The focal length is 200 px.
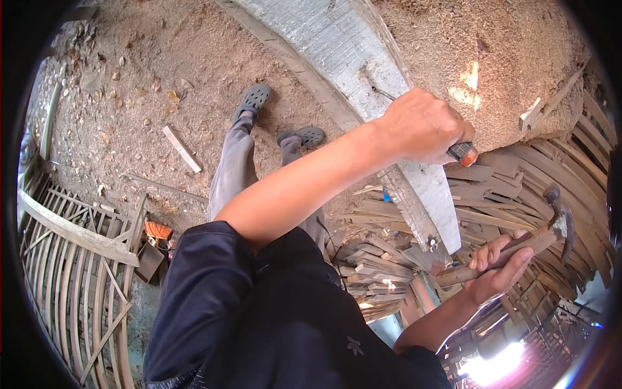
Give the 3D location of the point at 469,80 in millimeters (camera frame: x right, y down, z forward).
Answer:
(435, -327, 377)

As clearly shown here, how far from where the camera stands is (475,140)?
2.051 ft

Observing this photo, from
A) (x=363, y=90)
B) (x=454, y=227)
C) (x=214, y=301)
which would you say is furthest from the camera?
(x=454, y=227)

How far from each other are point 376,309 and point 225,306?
395.4 cm

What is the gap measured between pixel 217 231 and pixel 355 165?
17.3 cm

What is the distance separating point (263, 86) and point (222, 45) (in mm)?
322

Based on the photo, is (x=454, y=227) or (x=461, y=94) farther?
(x=454, y=227)

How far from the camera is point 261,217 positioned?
216mm

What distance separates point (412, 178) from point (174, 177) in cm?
138.1

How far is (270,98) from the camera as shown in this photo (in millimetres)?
986

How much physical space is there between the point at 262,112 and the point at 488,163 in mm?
1635

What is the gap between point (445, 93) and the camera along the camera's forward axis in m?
0.449

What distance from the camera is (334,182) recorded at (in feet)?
0.742

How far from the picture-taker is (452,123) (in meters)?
0.161

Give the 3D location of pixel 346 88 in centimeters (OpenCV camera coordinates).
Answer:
(4.0, -14.8, 25.0)

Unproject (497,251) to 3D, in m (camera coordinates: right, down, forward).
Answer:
(0.237, 0.076, 0.175)

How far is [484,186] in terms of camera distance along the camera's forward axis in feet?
4.181

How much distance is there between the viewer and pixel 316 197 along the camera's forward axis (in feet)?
0.758

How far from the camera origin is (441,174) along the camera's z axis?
0.432m

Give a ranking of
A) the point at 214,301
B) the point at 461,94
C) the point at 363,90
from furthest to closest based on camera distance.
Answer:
the point at 461,94, the point at 363,90, the point at 214,301

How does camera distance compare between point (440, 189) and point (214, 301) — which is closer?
point (214, 301)

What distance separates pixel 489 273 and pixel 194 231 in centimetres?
38.4
